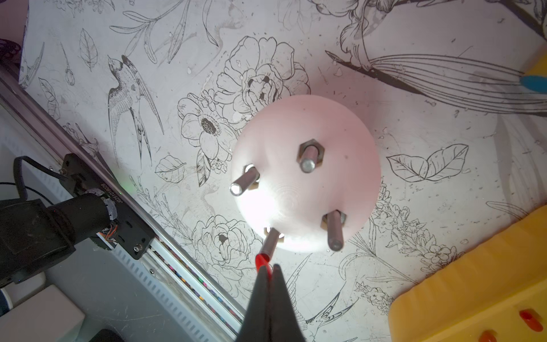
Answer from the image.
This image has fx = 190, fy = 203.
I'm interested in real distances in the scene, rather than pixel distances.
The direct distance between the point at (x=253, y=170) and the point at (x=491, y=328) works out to 12.2 in.
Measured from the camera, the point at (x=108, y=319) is 17.0 in away.
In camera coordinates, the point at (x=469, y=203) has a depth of 7.4 in.
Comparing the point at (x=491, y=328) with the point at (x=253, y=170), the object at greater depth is the point at (x=491, y=328).
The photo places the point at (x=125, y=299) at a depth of 15.5 in.
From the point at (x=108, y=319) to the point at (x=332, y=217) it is 23.2 in.
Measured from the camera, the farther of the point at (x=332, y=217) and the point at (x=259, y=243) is the point at (x=259, y=243).
